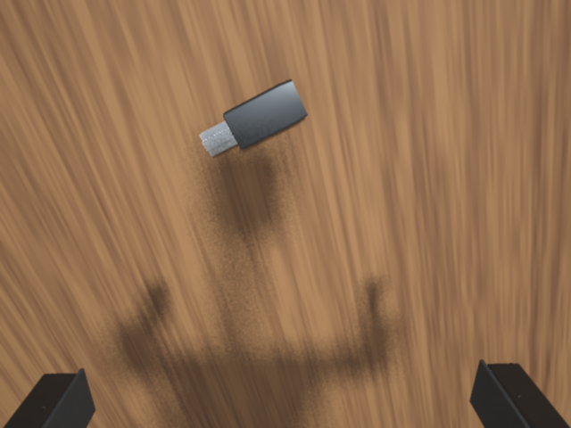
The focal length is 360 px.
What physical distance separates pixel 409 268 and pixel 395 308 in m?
0.028

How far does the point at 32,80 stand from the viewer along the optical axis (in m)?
0.171

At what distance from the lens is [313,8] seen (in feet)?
0.522

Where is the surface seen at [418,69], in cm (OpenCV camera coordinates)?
(6.2, -6.7, 16.8)

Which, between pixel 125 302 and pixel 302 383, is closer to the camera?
pixel 125 302

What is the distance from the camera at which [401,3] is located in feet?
0.519

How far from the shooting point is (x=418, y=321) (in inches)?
8.72

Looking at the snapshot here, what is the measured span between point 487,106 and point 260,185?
0.384 ft

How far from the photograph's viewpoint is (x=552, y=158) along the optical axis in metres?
0.184

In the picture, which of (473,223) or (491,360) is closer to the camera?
(473,223)

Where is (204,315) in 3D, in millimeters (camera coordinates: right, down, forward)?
(-49, 61, 220)

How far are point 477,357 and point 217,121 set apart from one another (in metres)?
0.214

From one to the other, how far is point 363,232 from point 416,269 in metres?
0.040

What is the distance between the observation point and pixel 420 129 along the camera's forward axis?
179 millimetres

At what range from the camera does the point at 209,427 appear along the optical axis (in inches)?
10.08

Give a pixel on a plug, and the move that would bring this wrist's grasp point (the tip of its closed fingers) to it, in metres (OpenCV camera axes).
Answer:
[256, 119], offset (-0.013, -0.089, 0.067)

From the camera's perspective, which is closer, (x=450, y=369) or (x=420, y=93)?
(x=420, y=93)

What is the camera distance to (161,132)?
179 millimetres
